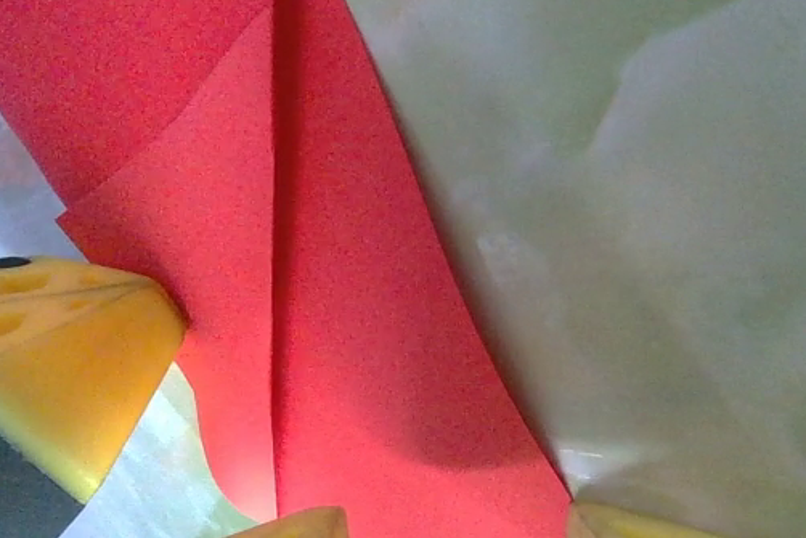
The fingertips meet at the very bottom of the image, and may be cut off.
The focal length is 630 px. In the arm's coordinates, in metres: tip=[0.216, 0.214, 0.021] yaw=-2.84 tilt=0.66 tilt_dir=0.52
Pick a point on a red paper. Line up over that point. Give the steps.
Red paper: at (398, 424)
Where the gripper would land: (493, 493)
Error right in the picture ≈ -0.018 m
Error up in the picture ≈ 0.006 m
Picture right, in the arm's axes = (cos(yaw), sin(yaw)) = (cos(-2.84), sin(-2.84)) = (-0.955, -0.297)
Picture up, in the arm's axes = (-sin(yaw), cos(yaw)) = (0.297, -0.955)
Move = error right · picture right + error up · picture up = -0.018 · (-0.955, -0.297) + 0.006 · (0.297, -0.955) = (0.019, 0.000) m
Goal = tip + move = (0.216, 0.214) + (0.019, 0.000) = (0.235, 0.214) m
Length of the move = √(0.019² + 0.000²) = 0.019 m
Lined up before the move (within 0.02 m)? 0.019 < 0.02, so yes
